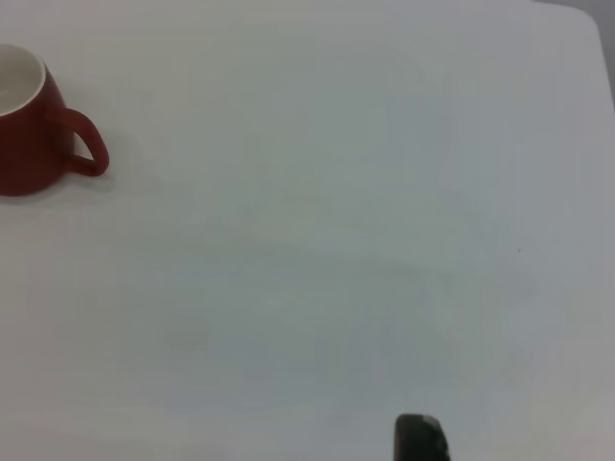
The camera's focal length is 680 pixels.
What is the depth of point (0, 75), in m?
0.52
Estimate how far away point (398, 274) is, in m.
0.55
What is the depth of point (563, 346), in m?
0.52
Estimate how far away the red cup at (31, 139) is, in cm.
51.9
